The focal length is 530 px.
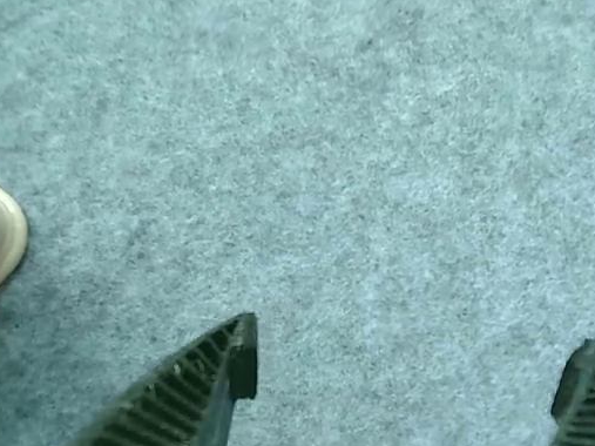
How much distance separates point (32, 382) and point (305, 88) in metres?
0.138

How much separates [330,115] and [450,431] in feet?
0.394

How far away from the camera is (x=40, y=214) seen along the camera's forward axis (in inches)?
7.08

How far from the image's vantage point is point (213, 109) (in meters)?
0.199

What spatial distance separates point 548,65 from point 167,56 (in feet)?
0.510

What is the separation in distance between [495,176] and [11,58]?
0.186m

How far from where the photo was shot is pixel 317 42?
0.213 m

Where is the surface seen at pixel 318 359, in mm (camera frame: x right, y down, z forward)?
(7, 46, 177)

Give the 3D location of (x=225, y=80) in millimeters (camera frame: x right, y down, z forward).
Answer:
(-27, -54, 203)

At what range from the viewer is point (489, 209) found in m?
0.201

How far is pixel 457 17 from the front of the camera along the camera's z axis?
0.736 ft

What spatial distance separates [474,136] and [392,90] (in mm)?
37

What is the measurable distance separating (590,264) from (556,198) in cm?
2.8

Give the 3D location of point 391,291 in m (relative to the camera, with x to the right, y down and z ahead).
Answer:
(0.033, 0.024, 0.186)

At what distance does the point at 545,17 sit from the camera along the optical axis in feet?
0.754

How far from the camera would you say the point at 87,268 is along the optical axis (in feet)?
0.577

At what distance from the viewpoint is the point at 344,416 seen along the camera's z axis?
17.2 centimetres

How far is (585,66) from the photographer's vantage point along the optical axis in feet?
0.738
